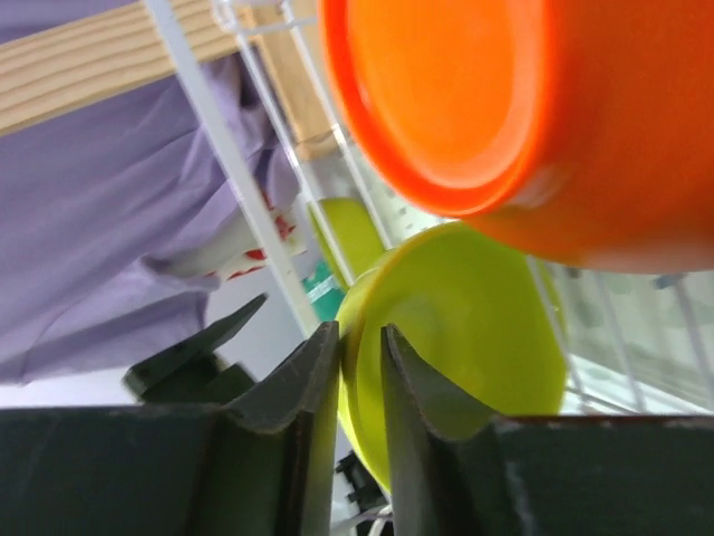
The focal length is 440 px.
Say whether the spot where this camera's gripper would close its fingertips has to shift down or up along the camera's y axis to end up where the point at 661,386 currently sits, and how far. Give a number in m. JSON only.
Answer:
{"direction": "down", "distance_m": 0.028}

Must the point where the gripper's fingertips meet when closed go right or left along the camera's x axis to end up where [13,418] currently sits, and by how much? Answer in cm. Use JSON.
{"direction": "left", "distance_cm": 2.6}

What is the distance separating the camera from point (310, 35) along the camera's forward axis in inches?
12.50

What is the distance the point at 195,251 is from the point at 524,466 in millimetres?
479

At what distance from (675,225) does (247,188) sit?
20.1 cm

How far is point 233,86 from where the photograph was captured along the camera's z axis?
0.380 m

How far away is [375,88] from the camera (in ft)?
0.253

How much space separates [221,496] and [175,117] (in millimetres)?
511

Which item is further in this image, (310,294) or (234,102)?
(310,294)

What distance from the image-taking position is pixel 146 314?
0.477 m

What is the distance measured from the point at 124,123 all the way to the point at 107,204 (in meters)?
0.087

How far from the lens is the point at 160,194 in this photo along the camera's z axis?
0.476 meters

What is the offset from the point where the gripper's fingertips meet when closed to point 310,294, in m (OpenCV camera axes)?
(-0.092, 0.015, 0.599)

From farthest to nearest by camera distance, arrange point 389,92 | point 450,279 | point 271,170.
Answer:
point 271,170, point 450,279, point 389,92

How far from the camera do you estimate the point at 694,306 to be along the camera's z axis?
147mm

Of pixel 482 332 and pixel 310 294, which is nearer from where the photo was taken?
pixel 482 332

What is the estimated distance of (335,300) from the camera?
72.0 centimetres

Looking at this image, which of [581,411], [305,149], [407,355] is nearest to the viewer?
[407,355]

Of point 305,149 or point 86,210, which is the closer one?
point 305,149

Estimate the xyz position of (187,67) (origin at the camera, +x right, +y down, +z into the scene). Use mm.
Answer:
(-87, -101, 212)

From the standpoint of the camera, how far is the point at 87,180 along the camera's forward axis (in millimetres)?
449

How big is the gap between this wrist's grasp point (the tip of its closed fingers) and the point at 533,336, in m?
0.088

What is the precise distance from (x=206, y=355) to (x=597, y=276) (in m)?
0.318

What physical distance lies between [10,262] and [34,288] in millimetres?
34

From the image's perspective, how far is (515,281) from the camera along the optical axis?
195 mm

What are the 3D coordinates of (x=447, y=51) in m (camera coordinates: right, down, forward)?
(0.011, -0.029, 0.057)

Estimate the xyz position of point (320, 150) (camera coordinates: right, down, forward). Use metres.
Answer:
(-0.035, -0.096, 0.337)
